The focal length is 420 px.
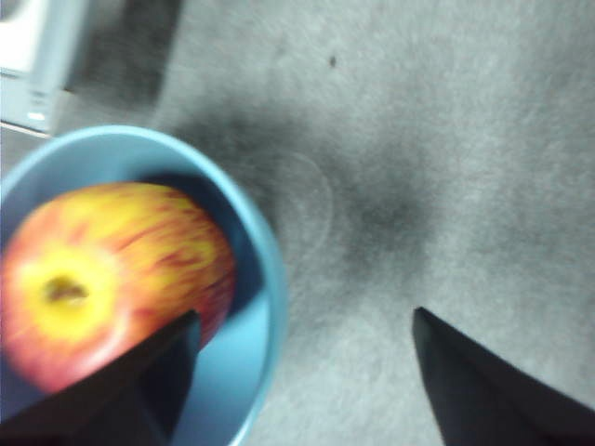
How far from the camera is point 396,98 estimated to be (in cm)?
16.6

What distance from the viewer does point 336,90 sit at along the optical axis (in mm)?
173

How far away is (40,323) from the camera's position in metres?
0.13

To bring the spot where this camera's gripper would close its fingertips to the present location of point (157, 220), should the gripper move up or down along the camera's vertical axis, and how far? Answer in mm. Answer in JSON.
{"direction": "up", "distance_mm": 30}

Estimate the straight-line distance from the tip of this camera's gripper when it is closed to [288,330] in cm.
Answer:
5.5

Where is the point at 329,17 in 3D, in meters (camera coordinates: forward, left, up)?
(0.175, -0.010, 0.085)

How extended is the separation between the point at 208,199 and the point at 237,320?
0.167ft

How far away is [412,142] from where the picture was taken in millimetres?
164

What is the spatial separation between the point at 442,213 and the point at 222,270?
85 millimetres

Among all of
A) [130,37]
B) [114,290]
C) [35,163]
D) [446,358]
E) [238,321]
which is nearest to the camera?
[446,358]

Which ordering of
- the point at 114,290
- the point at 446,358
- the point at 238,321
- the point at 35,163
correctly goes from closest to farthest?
1. the point at 446,358
2. the point at 114,290
3. the point at 35,163
4. the point at 238,321

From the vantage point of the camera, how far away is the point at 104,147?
14.5cm

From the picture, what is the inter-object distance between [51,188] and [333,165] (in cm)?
10.7

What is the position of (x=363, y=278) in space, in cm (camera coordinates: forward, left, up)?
(16.7, -2.4, -2.3)

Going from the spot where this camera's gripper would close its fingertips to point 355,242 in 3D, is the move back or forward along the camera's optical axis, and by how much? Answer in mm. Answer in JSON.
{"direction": "forward", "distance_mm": 45}

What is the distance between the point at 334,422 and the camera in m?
0.17

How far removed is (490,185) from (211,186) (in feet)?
0.34

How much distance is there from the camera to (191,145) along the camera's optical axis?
19.1 centimetres

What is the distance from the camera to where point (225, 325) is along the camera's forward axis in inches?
6.96

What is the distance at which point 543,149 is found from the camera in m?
0.15

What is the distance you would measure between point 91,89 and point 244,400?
0.17m

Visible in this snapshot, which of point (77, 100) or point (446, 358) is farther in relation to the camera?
point (77, 100)

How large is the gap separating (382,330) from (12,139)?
21.1 centimetres

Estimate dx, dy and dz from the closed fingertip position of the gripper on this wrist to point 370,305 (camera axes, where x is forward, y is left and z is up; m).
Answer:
(0.043, -0.025, -0.004)

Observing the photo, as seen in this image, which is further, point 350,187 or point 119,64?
point 119,64

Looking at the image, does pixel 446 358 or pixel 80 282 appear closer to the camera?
pixel 446 358

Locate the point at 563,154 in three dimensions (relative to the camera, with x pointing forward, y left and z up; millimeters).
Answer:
(149, -91, 24)
